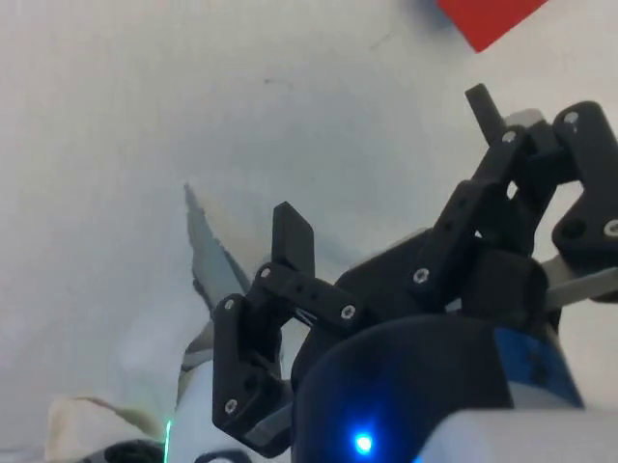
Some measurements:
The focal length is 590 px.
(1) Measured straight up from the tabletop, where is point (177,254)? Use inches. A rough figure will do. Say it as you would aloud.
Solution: Zero inches.
